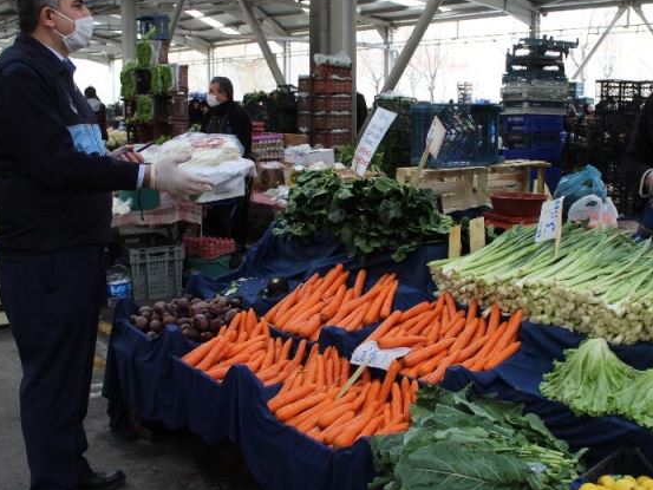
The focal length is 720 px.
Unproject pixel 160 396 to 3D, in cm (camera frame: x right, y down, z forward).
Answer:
(-77, 69, 338)

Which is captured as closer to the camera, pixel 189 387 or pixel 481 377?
pixel 481 377

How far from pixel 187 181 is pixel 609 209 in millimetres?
2811

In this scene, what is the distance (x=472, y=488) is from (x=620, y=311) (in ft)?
3.02

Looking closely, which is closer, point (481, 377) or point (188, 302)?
point (481, 377)

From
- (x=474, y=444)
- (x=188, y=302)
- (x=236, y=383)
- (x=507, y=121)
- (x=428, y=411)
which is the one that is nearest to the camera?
(x=474, y=444)

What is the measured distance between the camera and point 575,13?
2224cm

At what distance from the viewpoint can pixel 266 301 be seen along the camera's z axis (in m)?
3.83

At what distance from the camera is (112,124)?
1896 cm

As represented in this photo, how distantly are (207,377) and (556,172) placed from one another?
911 cm

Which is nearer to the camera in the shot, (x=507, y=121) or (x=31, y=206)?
(x=31, y=206)

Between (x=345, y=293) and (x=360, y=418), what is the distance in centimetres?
109

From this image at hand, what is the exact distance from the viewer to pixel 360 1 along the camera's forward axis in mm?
19089

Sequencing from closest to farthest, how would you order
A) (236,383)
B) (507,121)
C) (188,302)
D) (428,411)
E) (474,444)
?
(474,444) → (428,411) → (236,383) → (188,302) → (507,121)

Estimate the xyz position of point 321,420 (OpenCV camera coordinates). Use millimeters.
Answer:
(-17, 655, 2719)

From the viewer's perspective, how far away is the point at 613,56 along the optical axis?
28378 mm

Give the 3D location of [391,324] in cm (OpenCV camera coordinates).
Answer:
(29, 35, 321)

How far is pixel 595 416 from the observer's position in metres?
2.19

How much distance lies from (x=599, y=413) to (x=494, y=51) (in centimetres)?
2640

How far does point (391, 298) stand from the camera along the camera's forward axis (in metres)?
3.45

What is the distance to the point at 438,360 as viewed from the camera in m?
2.88

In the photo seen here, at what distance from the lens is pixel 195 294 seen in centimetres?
430

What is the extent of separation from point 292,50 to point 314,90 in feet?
57.0
